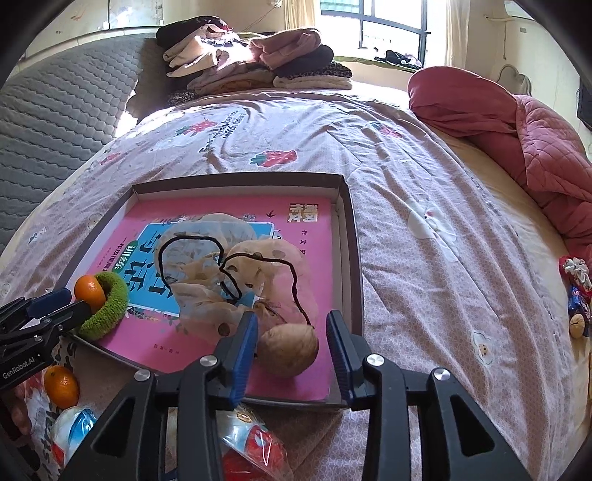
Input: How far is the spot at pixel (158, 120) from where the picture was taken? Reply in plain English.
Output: 0.589 meters.
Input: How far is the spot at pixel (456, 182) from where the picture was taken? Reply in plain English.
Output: 0.283 meters.
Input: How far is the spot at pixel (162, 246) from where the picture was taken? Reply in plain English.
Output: 0.130 meters.
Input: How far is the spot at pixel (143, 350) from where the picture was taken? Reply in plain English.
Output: 0.139 meters.
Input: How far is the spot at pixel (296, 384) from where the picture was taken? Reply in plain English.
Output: 0.125 meters.
